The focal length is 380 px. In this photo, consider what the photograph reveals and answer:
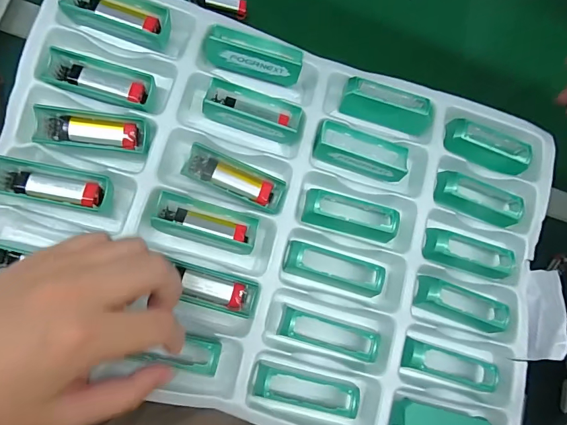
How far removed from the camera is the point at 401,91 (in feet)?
1.14

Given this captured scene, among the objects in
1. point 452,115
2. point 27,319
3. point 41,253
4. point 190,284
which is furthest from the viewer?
point 452,115

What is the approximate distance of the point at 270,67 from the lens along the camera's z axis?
1.058 ft

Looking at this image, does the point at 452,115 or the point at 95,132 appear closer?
the point at 95,132

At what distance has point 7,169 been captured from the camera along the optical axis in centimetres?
27.3

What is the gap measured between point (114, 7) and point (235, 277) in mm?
235

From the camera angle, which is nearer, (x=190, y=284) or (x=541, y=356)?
(x=190, y=284)

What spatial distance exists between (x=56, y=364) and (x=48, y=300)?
3.1 cm

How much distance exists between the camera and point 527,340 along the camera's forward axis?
32.4 centimetres

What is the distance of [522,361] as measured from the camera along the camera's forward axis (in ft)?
1.04

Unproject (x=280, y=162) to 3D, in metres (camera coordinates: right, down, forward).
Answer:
(-0.003, -0.041, 0.316)

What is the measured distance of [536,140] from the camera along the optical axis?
0.36m

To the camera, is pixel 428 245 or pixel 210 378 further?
pixel 428 245

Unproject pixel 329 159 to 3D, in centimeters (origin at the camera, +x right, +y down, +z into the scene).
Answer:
(3.9, -4.5, 32.6)

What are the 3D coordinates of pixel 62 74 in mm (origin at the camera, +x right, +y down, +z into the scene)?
(-173, -108, 299)

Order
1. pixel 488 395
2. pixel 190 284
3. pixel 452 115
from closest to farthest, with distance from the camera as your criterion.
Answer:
pixel 190 284
pixel 488 395
pixel 452 115

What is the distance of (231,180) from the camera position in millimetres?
303

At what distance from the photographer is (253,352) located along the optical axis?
0.28 meters

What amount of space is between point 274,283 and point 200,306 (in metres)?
0.06

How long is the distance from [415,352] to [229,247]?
16.8cm

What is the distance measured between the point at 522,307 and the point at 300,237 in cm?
20.6

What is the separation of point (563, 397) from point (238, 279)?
1.433ft

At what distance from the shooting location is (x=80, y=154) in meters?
0.29
